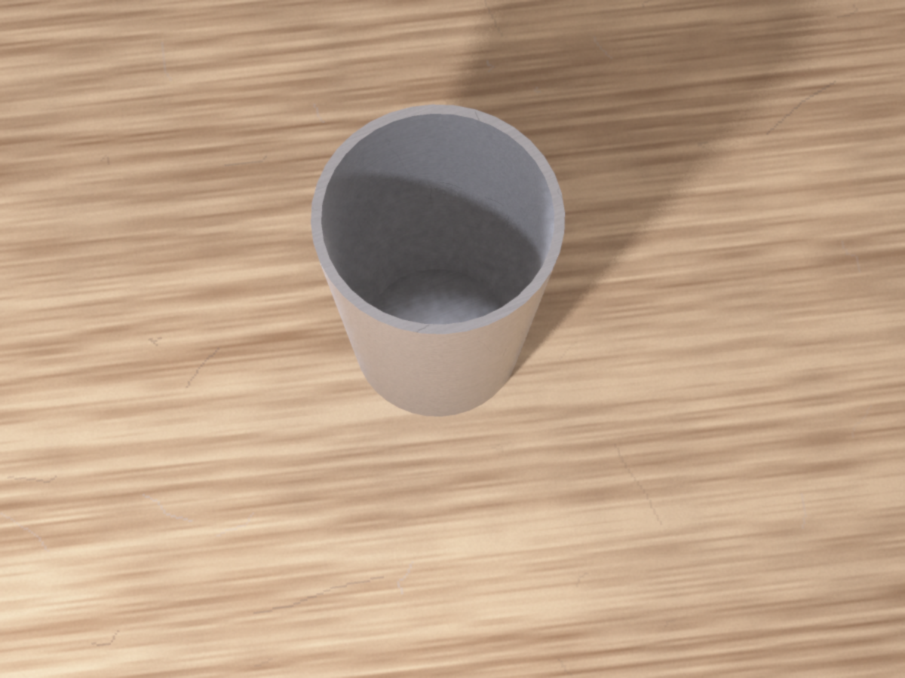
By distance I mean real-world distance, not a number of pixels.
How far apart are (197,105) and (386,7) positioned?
7.0 cm

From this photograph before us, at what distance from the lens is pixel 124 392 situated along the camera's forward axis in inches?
42.62

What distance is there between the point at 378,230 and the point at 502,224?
3.8 cm

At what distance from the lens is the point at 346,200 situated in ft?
3.39

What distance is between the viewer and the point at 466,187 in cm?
105.3

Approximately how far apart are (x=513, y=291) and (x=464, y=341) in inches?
2.90

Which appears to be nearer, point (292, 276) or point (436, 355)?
point (436, 355)

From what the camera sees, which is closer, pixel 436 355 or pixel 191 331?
pixel 436 355

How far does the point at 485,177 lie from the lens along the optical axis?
104.4 centimetres

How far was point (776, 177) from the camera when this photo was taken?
1.11 m

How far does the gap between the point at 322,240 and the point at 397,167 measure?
0.05m

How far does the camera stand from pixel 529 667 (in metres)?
1.05

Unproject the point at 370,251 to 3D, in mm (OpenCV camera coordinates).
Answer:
(-25, -26, 1068)

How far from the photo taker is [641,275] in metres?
1.10

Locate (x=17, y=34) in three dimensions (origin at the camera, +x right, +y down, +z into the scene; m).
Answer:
(-0.140, -0.098, 1.132)

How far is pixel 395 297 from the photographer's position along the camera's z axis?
1.09 meters
